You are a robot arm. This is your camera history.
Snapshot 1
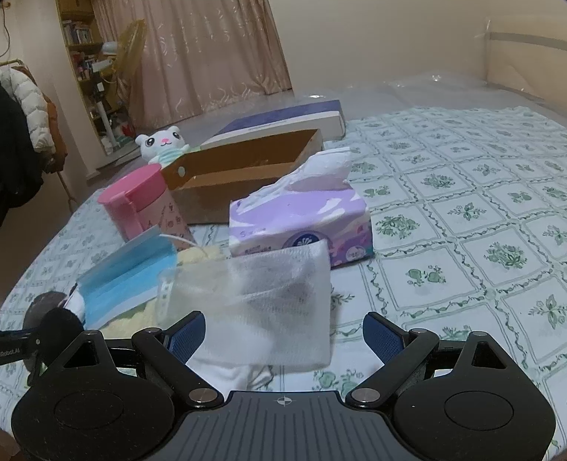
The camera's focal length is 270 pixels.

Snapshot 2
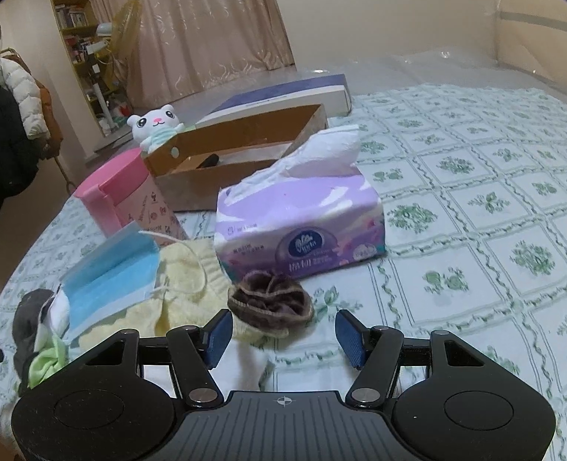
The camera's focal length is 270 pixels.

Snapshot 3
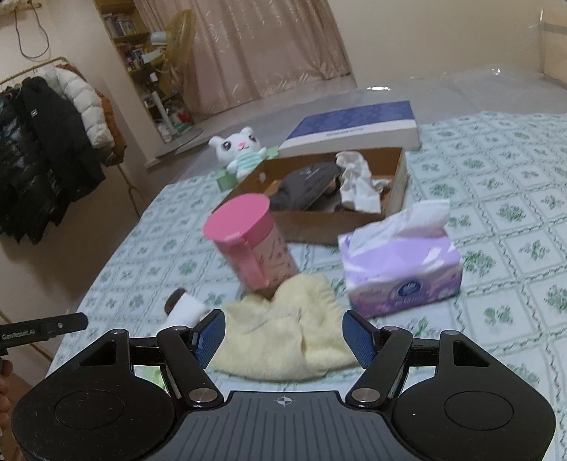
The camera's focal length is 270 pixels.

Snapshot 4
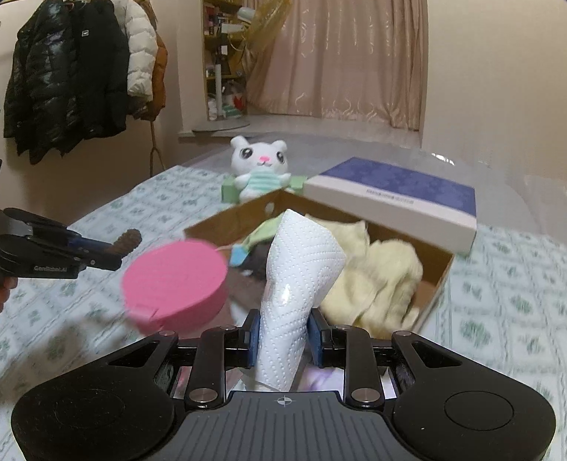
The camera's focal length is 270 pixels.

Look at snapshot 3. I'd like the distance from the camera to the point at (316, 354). 26.9 cm.
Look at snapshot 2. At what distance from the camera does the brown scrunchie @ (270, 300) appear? 18.3 cm.
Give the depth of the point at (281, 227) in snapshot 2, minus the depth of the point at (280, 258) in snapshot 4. 5.8 cm.
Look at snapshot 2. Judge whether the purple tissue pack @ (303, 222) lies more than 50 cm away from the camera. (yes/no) No.
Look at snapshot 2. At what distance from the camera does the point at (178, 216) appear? 39.9 cm.
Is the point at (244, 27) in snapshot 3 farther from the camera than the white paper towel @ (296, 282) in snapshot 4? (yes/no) Yes.
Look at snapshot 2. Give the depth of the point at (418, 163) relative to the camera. 33.5 cm.
